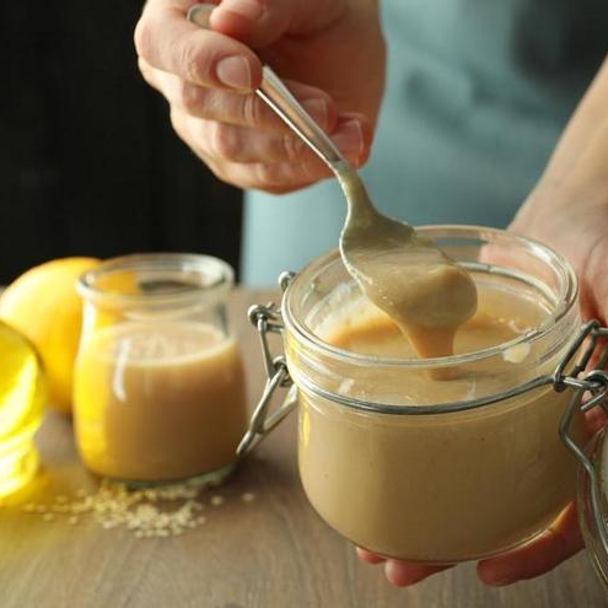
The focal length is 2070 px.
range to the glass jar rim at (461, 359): 62 cm.
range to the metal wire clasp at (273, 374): 69 cm.
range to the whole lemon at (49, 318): 83 cm.
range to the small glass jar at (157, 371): 78 cm.
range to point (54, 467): 81 cm.
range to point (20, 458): 79 cm.
